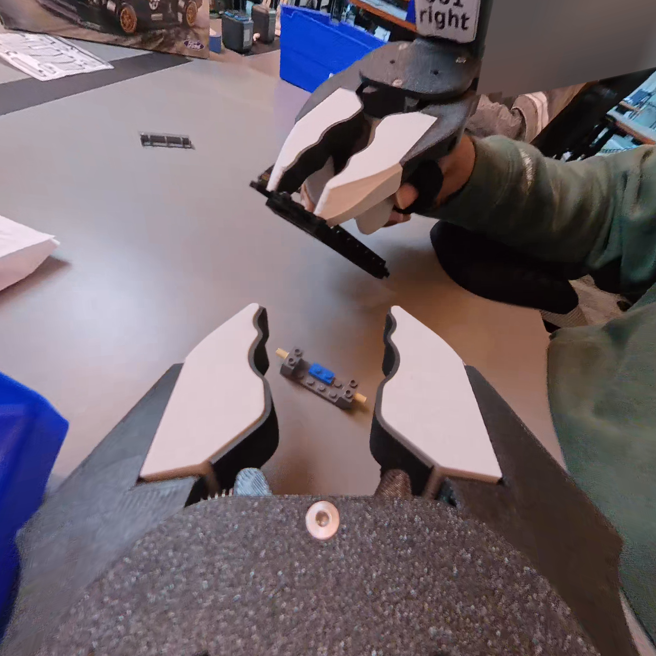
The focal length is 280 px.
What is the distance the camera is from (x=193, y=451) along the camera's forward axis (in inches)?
2.49

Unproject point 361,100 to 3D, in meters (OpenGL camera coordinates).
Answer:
(0.022, 0.149, -0.183)

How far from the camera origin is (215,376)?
0.275 feet

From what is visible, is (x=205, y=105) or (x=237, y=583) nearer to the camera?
(x=237, y=583)

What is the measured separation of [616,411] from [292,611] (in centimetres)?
25.4

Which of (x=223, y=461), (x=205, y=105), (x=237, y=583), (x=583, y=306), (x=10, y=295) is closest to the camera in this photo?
(x=237, y=583)

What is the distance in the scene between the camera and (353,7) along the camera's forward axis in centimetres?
213.2

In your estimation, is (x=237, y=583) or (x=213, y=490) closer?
(x=237, y=583)

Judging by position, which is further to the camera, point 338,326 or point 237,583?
point 338,326

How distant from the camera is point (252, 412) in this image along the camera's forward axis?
7.3 cm

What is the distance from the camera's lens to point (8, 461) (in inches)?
3.32

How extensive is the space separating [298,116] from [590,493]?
29.9 centimetres

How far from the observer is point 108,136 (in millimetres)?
281

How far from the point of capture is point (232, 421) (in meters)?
0.070

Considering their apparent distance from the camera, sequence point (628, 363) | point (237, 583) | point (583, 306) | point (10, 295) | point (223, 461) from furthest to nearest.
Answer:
point (583, 306)
point (628, 363)
point (10, 295)
point (223, 461)
point (237, 583)

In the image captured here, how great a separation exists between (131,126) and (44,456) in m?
0.354

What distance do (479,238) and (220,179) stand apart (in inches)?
11.48

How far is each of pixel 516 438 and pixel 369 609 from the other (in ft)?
0.168

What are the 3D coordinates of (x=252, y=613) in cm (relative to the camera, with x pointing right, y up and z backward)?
(-1.1, -4.0, -3.9)

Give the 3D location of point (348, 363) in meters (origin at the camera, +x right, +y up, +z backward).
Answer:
(0.015, -0.025, -0.199)

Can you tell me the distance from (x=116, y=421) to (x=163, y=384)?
0.090 meters

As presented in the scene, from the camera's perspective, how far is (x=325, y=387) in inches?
6.95

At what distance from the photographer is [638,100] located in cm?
389.2
